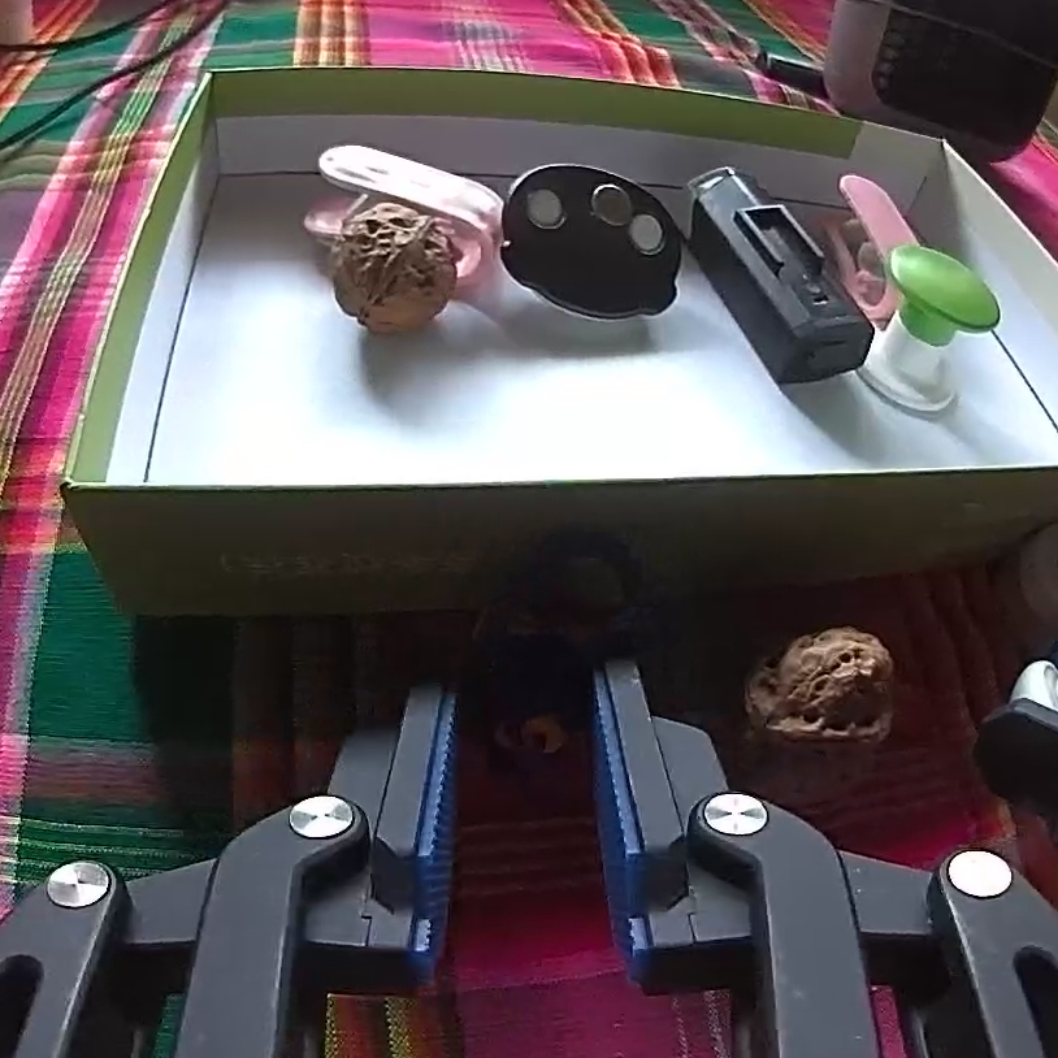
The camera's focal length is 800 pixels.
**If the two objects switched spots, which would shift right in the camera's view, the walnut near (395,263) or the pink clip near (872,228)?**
The walnut

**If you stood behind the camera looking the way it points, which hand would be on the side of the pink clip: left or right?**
Right

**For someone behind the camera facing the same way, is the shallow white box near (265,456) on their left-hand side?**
Yes

